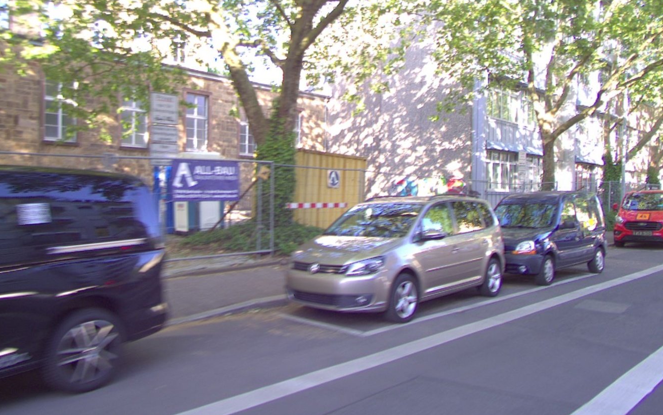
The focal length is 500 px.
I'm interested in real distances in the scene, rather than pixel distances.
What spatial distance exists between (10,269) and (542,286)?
8686 millimetres

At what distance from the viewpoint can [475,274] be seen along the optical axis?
8.05 metres

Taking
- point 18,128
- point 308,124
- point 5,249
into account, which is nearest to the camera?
point 5,249

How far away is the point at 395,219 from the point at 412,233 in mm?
342

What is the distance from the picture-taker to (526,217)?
11.8 meters

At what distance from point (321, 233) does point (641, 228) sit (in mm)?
14651

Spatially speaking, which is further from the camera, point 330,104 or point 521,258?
point 330,104

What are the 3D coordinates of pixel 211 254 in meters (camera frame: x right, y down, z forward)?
(-2.30, 0.87, 9.40)

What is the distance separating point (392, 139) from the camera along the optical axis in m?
30.2

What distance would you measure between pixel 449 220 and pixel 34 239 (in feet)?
19.1

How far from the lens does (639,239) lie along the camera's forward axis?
60.0 feet

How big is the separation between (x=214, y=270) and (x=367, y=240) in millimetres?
3548

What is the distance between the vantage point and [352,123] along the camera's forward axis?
3233cm

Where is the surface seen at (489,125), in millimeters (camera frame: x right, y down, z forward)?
(8102, -4102, 26897)

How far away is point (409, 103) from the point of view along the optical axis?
29.4 metres

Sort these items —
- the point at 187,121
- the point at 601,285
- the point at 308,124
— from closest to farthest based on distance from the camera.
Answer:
the point at 601,285 → the point at 187,121 → the point at 308,124

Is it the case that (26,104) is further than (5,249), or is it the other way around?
(26,104)

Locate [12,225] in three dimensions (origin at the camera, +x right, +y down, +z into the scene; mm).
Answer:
(-2349, 133, 3441)

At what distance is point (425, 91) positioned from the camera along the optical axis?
28592 mm

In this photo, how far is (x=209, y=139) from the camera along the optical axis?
87.6ft

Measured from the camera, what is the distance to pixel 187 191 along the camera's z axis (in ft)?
29.6

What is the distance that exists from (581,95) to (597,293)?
31437 mm

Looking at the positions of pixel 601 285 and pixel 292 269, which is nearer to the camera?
pixel 292 269
